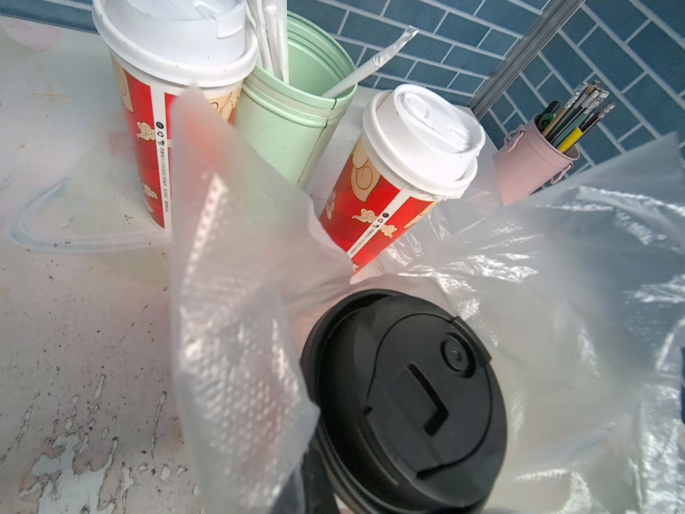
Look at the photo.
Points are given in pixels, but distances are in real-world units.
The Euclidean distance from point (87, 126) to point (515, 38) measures 80.0 cm.
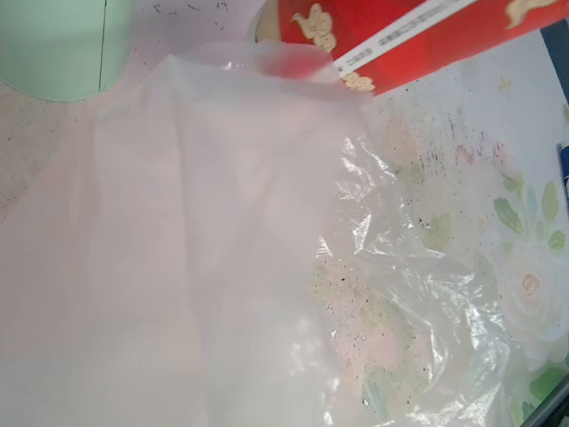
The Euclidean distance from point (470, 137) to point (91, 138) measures 39.5 cm.
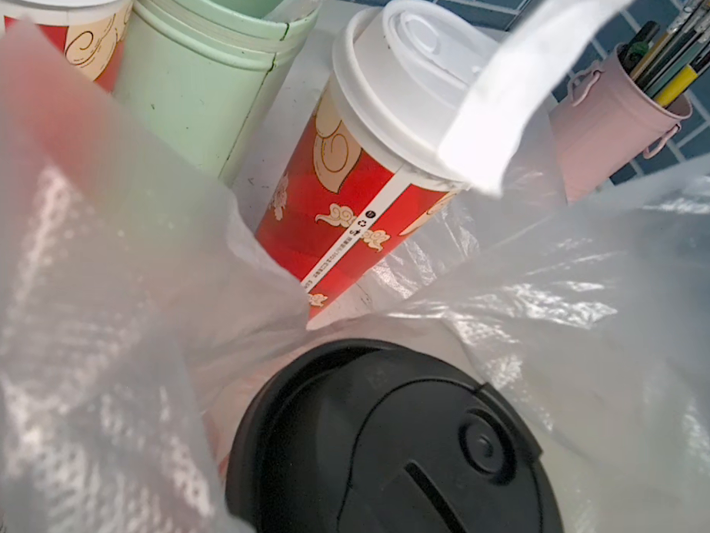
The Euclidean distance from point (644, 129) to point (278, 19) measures 45.2 cm.
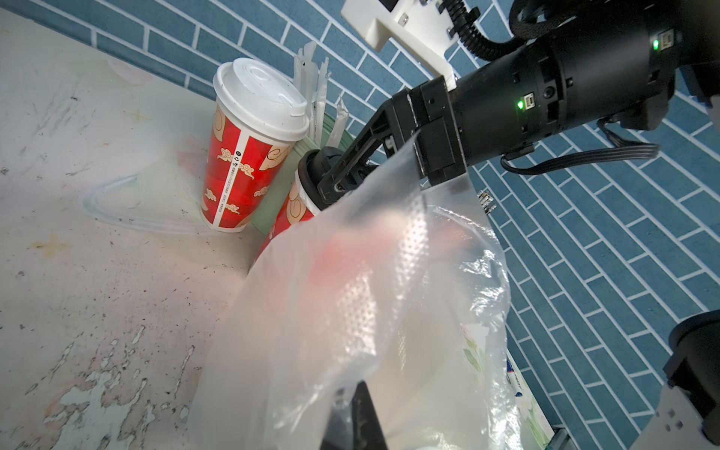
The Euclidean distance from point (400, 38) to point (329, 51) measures 42.3 cm.
